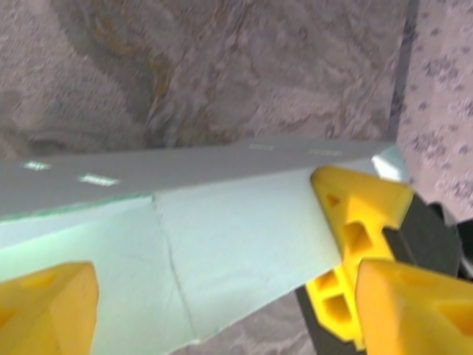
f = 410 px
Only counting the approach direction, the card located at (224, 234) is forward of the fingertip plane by 2.7 centimeters.
